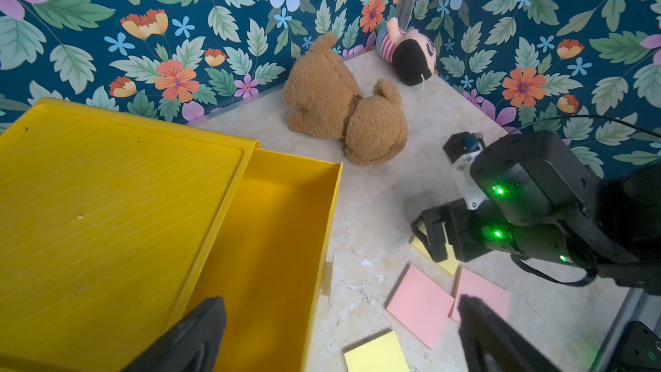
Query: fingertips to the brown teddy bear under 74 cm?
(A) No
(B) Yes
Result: (B) Yes
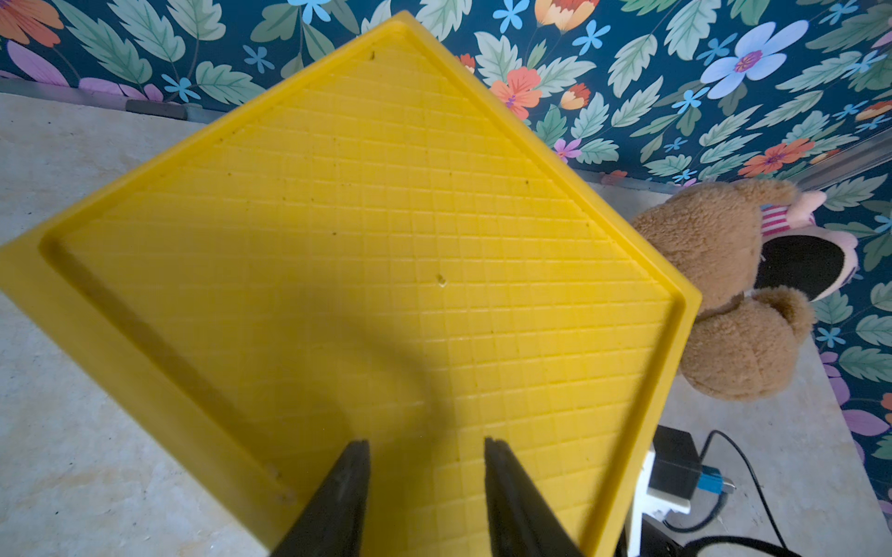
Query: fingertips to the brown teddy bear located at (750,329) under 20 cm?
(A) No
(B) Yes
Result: (A) No
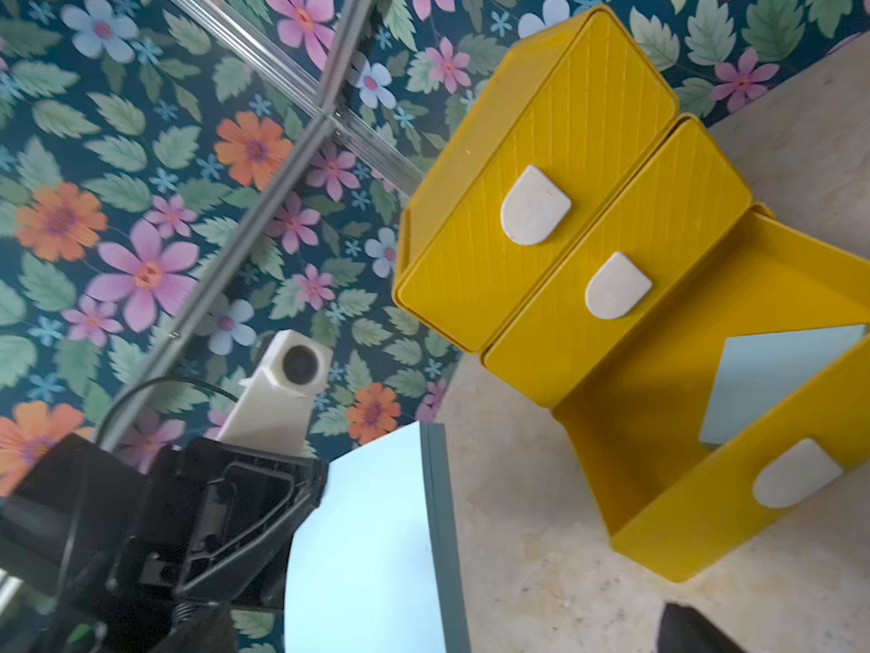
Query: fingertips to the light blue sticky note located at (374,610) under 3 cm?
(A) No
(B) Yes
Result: (A) No
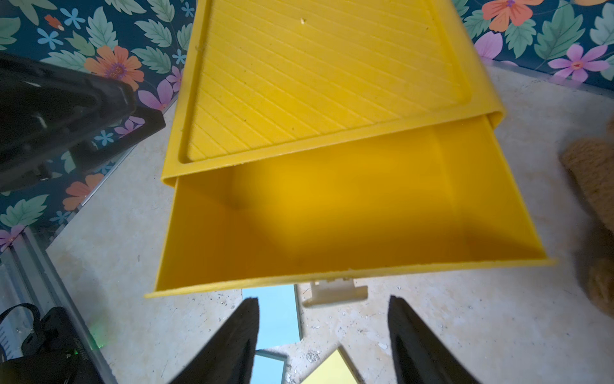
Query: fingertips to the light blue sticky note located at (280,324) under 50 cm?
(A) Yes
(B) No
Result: (A) Yes
